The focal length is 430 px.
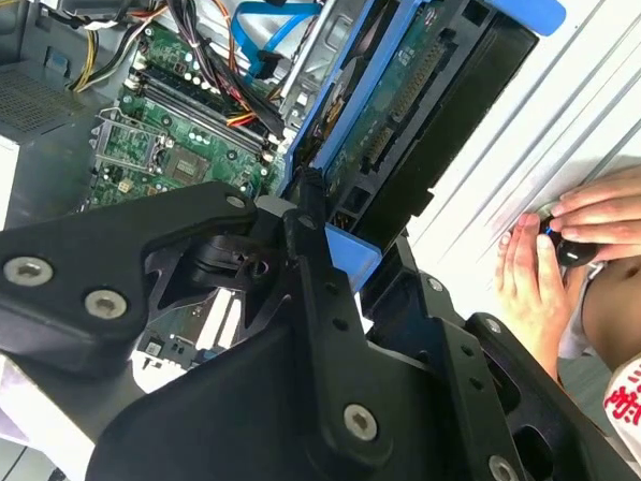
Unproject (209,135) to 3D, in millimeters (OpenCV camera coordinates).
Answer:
(-116, -110, 446)

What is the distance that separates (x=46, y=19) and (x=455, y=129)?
0.46 metres

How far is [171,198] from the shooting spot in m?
0.10

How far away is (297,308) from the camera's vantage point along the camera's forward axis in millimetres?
85

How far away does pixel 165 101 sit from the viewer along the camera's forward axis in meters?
0.42

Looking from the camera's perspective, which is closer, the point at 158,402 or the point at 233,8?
the point at 158,402

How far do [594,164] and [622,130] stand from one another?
42mm

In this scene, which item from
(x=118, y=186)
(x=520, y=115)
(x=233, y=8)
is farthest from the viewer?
(x=118, y=186)

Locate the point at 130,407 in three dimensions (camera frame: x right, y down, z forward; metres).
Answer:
(-0.026, 0.023, 0.059)

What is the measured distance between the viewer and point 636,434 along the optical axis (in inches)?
22.69

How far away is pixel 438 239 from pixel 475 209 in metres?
0.06

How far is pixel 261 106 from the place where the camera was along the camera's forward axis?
360mm

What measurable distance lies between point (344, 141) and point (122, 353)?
9.9 centimetres

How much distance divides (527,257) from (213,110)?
1.206ft

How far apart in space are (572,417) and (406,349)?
39 millimetres

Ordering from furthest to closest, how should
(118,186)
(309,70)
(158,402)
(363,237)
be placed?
(118,186) → (309,70) → (363,237) → (158,402)

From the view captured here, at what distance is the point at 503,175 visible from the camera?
0.47 metres

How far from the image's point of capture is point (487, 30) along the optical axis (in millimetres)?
98

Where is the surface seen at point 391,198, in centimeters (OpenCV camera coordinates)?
(2.0, -1.2, 12.3)

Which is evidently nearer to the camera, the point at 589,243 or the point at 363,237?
the point at 363,237

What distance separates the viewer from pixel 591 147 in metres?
0.45

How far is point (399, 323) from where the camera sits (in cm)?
11.9

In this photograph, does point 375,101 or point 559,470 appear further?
point 375,101
